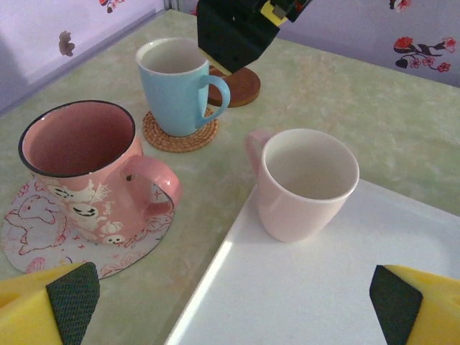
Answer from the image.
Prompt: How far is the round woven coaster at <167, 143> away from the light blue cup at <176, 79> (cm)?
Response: Roughly 10.3 centimeters.

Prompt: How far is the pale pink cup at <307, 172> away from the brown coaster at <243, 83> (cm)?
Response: Roughly 24.4 centimeters.

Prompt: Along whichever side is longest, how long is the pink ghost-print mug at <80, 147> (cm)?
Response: Looks like 13.5 centimeters.

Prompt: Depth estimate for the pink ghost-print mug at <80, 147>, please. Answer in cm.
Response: The camera is 26.6 centimeters from the pink ghost-print mug at <80, 147>.

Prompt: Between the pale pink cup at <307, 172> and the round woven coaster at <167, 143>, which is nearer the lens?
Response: The pale pink cup, it seems.

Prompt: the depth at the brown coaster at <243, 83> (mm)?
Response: It's roughly 467 millimeters from the lens.

